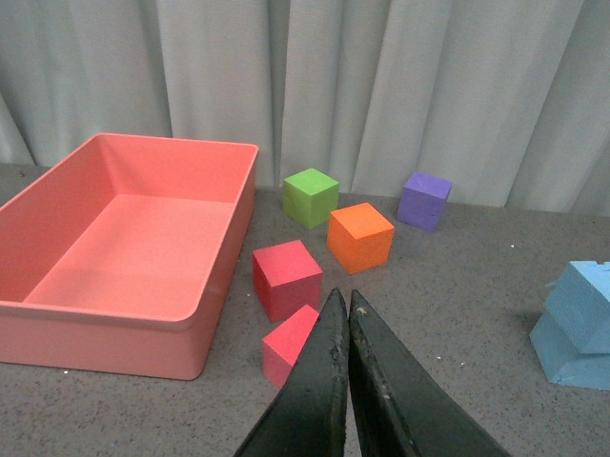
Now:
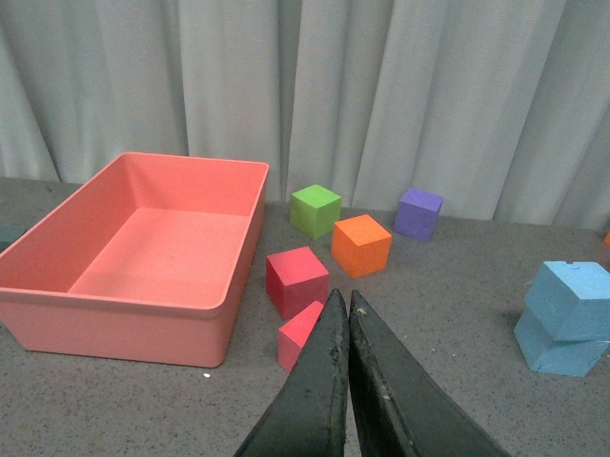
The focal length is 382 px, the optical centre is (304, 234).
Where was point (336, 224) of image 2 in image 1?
[333, 213]
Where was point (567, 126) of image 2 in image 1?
[594, 102]
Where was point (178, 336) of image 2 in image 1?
[146, 348]
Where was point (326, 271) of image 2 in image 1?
[319, 269]
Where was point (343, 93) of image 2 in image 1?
[342, 66]
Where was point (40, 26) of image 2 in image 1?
out of view
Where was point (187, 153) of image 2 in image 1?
[170, 133]
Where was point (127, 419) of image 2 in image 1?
[88, 443]
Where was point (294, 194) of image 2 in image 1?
[287, 180]
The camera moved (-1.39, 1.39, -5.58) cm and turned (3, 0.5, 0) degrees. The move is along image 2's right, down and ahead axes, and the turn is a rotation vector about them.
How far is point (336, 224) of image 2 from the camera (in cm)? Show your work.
Same point in image 1: (333, 213)
Lens distortion: small
Corrected for the turn = (333, 213) rotated by (-3, -0.5, 0) degrees = (330, 233)
Shift in y = 233 - 224 = 9 px, too small to triangulate
Depth by eye ≈ 55.4 cm
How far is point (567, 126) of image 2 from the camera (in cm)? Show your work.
Same point in image 1: (594, 102)
Lens distortion: small
Corrected for the turn = (594, 102) rotated by (-3, -0.5, 0) degrees = (584, 125)
Shift in x = 584 - 567 = 17 px
Pixels from centre = 584 - 304 = 280 px
Depth = (focal length * move right - pixels from centre * move ahead) / shift = (382 * (-1.39) - 280 * (-5.58)) / 17 = (-530.98 - (-1562.4)) / 17 = 1031.42 / 17 = 60.7 cm
